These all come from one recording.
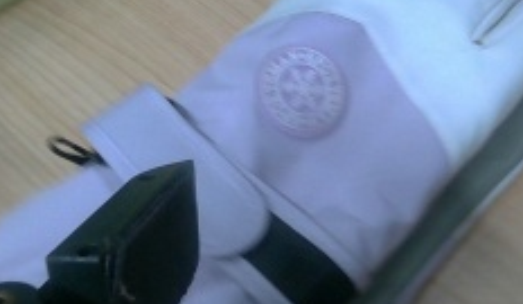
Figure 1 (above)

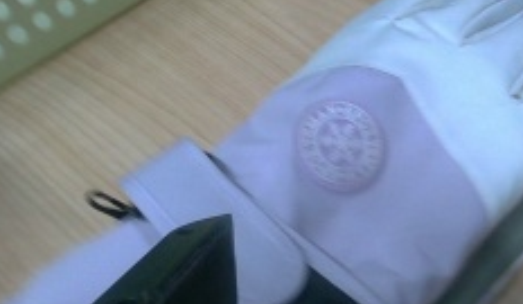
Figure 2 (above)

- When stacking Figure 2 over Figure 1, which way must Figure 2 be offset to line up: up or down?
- up
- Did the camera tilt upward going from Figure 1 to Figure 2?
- yes
